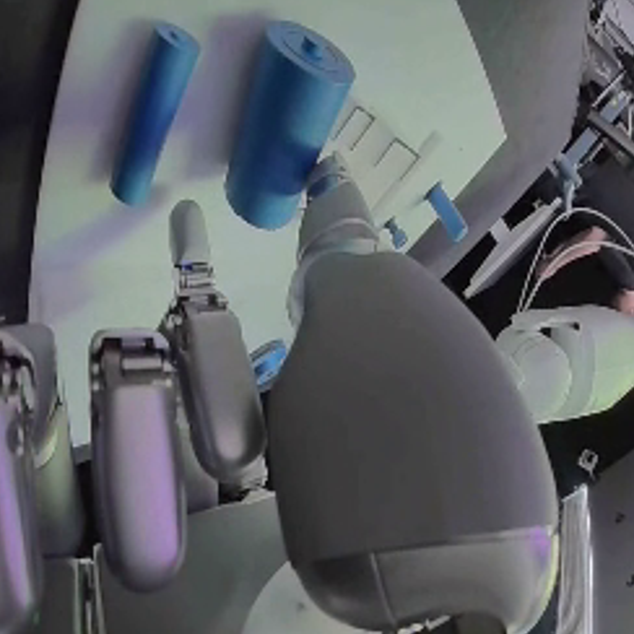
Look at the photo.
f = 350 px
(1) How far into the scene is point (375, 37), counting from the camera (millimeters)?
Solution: 134 mm
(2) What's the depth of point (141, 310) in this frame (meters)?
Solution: 0.180 m
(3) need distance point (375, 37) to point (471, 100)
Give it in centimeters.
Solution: 13.5 cm
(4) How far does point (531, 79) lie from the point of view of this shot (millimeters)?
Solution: 276 mm
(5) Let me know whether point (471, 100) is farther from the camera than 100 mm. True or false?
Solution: true
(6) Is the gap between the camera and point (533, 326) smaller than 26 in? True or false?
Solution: true
